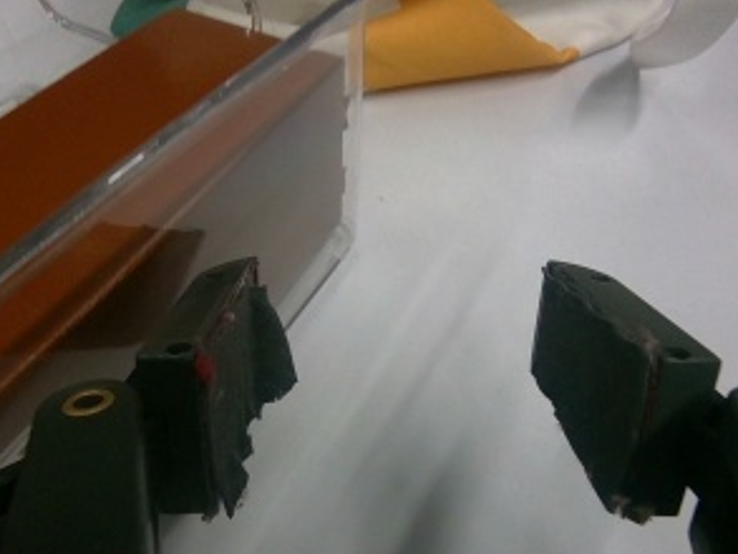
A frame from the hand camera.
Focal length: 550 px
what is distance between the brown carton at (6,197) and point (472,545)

11.4 centimetres

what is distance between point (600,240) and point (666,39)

7.5 centimetres

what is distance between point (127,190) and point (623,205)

16.1 centimetres

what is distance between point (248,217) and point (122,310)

3.4 centimetres

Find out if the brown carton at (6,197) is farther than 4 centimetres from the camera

Yes

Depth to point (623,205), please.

18.5 centimetres

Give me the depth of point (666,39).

18.8 centimetres

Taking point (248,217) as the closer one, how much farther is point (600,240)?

6.3 centimetres

